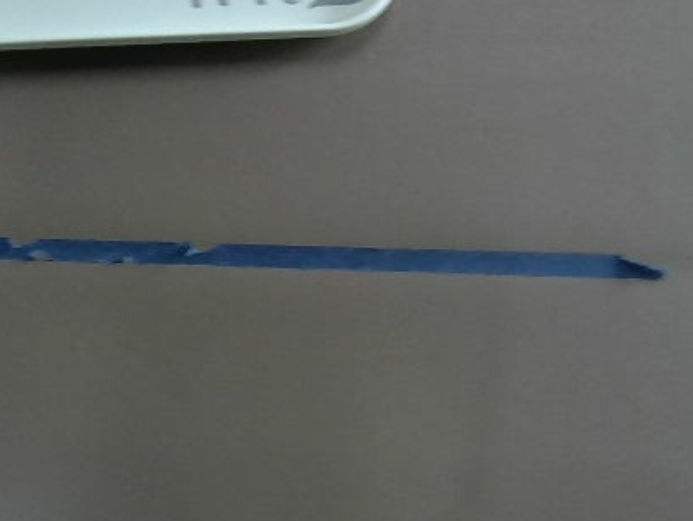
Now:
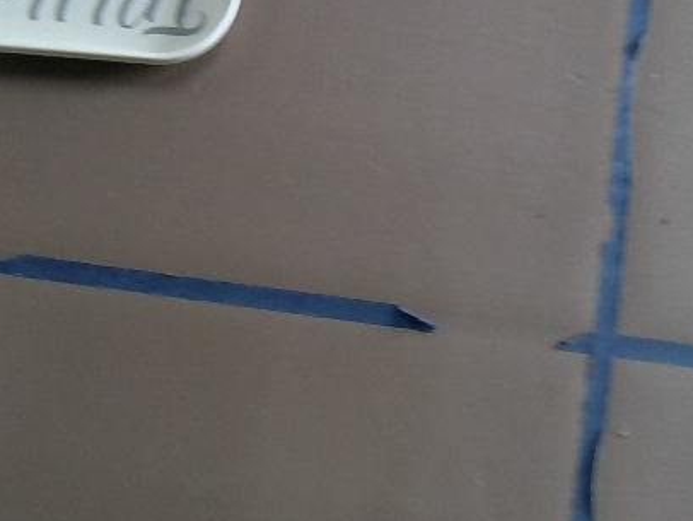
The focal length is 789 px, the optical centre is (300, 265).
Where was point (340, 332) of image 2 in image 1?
[561, 289]
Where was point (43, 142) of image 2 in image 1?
[223, 130]
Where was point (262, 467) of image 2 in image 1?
[498, 441]
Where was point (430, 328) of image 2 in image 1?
[659, 275]
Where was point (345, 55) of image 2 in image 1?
[523, 2]
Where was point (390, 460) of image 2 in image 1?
[635, 419]
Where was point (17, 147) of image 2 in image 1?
[197, 138]
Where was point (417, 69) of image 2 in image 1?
[601, 7]
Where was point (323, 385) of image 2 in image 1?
[551, 347]
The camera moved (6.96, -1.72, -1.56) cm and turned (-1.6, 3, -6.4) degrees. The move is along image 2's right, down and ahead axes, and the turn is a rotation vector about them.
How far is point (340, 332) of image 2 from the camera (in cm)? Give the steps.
Same point in image 1: (561, 289)
Lens distortion: small
Corrected for the turn = (561, 289) rotated by (1.6, -3, 6.4) degrees = (513, 293)
Disparity in x = 513 - 340 = 173 px
Pixels from centre = 513 - 300 = 213 px
Depth = (focal length · move right - pixels from centre · move ahead) / disparity = (789 · 6.96 - 213 · (-1.56)) / 173 = (5491.44 - (-332.28)) / 173 = 5823.72 / 173 = 33.7 cm
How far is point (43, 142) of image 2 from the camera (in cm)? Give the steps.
Same point in image 1: (223, 130)
Lens distortion: small
Corrected for the turn = (223, 130) rotated by (1.6, -3, 6.4) degrees = (198, 96)
Disparity in x = 198 - 43 = 155 px
Pixels from centre = 198 - 300 = -102 px
Depth = (focal length · move right - pixels from centre · move ahead) / disparity = (789 · 6.96 - (-102) · (-1.56)) / 155 = (5491.44 - 159.12) / 155 = 5332.32 / 155 = 34.4 cm
